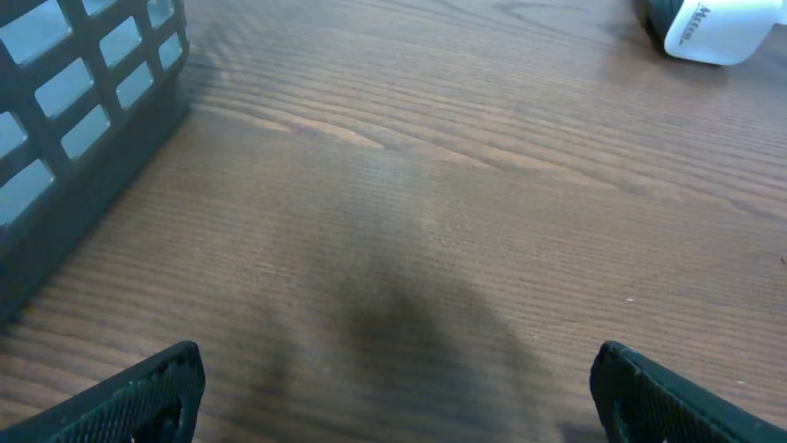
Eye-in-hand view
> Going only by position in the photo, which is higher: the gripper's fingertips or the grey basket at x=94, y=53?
The grey basket at x=94, y=53 is higher in the photo.
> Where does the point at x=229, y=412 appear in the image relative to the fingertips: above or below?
The point at x=229, y=412 appears below the fingertips in the image.
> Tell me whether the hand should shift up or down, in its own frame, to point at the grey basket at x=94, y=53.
The gripper should go up.
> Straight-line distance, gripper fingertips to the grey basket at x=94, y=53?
0.169 meters, roughly.
